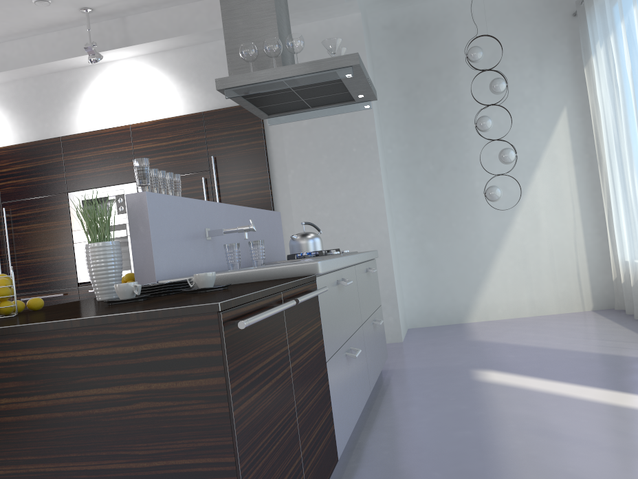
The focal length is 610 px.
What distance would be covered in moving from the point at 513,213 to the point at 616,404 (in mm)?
3602

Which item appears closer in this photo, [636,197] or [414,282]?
[636,197]

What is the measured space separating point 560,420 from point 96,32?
18.1 feet

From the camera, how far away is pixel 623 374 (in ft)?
11.8

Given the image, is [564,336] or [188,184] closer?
[564,336]

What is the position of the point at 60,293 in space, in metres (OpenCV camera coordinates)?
(-2.73, 0.57, 6.49)

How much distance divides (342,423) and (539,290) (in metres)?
4.33

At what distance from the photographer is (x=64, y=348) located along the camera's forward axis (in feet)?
5.02

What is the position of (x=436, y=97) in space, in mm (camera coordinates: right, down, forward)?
(1273, -1541, 6590)

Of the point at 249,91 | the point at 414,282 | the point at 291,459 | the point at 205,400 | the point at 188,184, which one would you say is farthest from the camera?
the point at 414,282

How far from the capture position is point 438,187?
6589 millimetres

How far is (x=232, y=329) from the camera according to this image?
150cm

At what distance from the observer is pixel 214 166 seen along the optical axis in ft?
20.0

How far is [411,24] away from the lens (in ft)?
21.8

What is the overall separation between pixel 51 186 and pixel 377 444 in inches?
197

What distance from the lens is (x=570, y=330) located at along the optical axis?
209 inches

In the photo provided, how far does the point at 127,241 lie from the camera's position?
6.32 meters

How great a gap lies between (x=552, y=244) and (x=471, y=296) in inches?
39.5

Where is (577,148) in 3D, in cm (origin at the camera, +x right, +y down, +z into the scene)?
(269, -94, 630)

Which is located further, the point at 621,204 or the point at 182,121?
the point at 182,121

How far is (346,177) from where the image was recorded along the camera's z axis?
5.92m

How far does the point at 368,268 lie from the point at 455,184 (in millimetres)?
2766

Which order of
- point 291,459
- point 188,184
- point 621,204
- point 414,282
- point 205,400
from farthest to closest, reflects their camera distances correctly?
point 414,282 → point 188,184 → point 621,204 → point 291,459 → point 205,400
